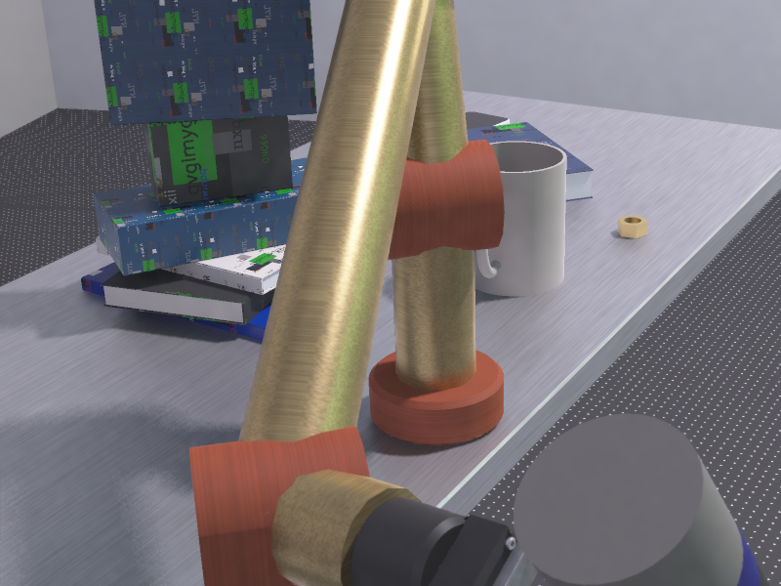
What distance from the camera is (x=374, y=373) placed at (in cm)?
89.6

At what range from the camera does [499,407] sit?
883mm

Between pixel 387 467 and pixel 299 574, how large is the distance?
290mm

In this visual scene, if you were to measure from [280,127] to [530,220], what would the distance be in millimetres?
231

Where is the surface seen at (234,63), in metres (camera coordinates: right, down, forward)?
(-0.130, -0.191, 1.028)

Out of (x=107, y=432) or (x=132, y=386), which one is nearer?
(x=107, y=432)

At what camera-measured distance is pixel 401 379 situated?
882 mm

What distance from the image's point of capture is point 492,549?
1.660 ft

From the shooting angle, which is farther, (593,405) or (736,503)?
(593,405)

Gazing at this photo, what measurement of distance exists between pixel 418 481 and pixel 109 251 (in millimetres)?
404

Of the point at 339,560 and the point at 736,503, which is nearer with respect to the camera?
the point at 339,560

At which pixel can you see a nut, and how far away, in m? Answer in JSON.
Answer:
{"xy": [632, 227], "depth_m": 1.203}

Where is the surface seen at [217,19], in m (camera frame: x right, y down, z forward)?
(-0.142, -0.224, 1.012)

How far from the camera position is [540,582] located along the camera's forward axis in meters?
2.043

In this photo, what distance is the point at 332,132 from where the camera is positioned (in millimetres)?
703

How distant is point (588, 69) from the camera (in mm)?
4197

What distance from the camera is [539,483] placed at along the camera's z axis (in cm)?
38.6

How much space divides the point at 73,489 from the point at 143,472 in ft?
0.156
